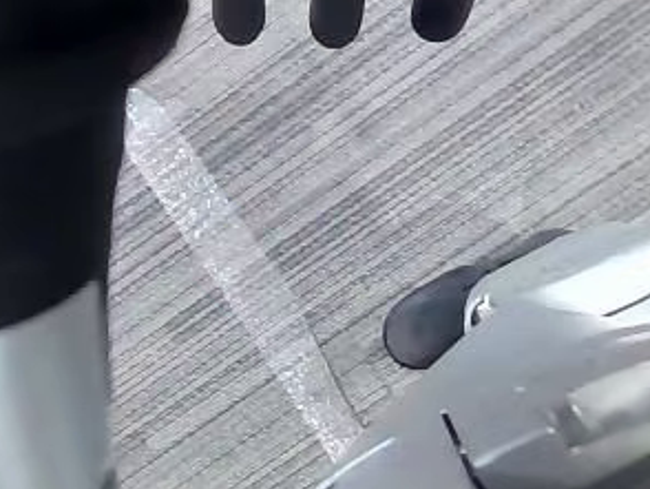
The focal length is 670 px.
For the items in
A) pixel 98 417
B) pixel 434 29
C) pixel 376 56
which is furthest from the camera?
pixel 376 56

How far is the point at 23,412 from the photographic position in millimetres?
69

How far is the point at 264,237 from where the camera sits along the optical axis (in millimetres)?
621

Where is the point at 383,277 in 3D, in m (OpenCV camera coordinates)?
(0.051, 0.028, 0.616)

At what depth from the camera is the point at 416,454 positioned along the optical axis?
117 millimetres

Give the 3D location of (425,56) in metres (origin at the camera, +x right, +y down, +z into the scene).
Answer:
(0.091, -0.171, 0.602)

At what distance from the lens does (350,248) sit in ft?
2.022

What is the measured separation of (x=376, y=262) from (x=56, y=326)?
551 millimetres

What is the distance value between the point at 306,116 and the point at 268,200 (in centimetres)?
8.6

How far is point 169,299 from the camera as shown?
632 mm

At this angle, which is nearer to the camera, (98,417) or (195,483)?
(98,417)

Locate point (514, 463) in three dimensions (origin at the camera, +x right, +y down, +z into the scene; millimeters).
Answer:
(25, 29, 99)

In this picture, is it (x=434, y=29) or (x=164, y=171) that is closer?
(x=434, y=29)

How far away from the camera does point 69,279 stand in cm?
6.8

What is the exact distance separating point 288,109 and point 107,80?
563mm

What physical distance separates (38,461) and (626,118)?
61.1 centimetres

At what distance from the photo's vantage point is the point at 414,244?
61.2cm

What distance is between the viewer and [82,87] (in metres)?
0.059

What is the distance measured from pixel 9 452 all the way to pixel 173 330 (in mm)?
576

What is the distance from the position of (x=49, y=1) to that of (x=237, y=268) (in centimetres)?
57.5

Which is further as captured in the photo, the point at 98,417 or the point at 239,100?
the point at 239,100

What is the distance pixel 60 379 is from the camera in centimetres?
7.1

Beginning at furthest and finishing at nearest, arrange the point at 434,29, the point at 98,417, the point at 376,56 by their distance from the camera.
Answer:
the point at 376,56, the point at 434,29, the point at 98,417
